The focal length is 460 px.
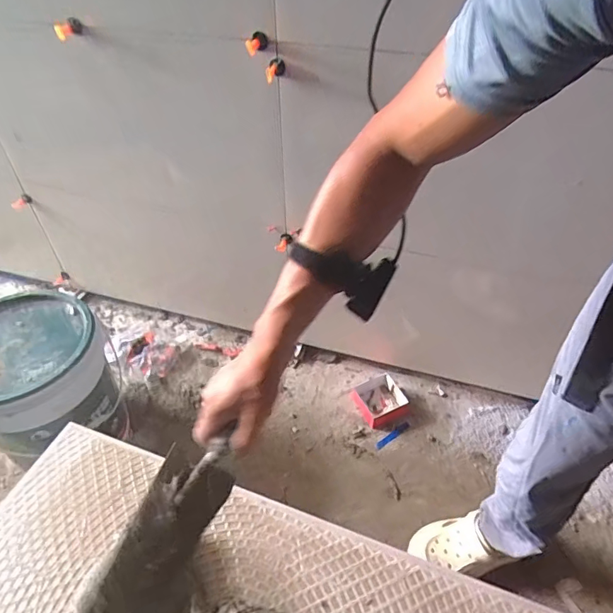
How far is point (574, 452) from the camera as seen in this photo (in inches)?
22.40

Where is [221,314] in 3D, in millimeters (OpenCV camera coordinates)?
(-259, 24, 1384)

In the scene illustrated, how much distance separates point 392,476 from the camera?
1126 millimetres

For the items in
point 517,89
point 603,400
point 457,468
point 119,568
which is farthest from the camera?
point 457,468

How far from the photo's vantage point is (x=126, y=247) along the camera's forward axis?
1.337 m

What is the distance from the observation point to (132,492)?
693mm

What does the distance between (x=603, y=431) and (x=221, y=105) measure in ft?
2.810

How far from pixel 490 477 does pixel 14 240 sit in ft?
5.412

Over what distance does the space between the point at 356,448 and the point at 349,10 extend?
0.957m

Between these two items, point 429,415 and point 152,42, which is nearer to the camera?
point 152,42

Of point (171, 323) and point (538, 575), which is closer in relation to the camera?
point (538, 575)

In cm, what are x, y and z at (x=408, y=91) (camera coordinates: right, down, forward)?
(8.6, -18.1, 38.3)

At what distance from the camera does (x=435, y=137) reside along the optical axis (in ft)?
1.179

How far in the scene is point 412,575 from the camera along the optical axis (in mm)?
609

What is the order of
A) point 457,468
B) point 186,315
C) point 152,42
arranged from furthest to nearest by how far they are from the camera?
point 186,315 → point 457,468 → point 152,42

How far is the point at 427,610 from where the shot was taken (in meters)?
0.581

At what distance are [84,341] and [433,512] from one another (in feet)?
2.803

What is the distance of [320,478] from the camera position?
112.0cm

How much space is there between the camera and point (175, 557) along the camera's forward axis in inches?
19.40

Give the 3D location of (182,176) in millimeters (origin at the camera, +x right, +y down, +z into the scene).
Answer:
(-312, -326, 1147)

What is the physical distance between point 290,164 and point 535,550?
888mm

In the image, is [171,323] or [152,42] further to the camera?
[171,323]

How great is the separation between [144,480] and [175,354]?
668 millimetres
